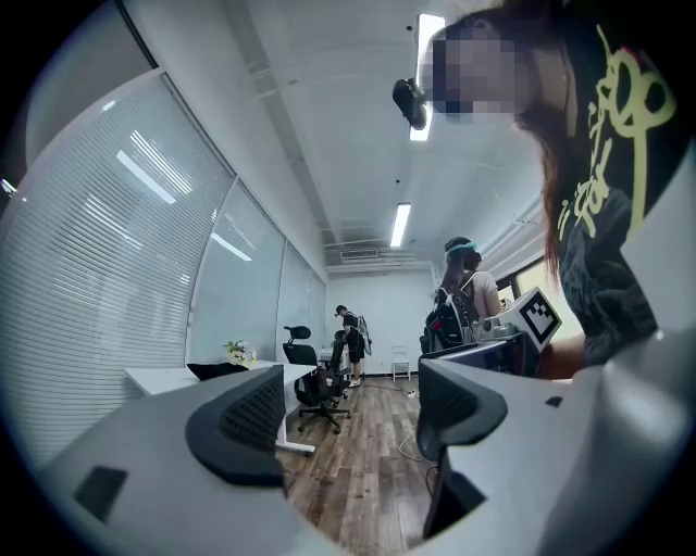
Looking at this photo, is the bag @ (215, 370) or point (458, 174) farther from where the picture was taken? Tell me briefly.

That would be point (458, 174).

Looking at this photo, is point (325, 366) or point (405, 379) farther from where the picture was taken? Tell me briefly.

That would be point (405, 379).

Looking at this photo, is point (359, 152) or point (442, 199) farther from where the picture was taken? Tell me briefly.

That would be point (442, 199).

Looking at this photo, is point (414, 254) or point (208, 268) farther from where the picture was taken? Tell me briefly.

That would be point (414, 254).

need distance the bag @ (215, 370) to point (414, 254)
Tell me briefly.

It's about 4.29 metres.

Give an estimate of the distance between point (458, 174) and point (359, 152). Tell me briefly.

1.65 metres

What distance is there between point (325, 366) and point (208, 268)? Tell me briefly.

About 2.34 metres apart.

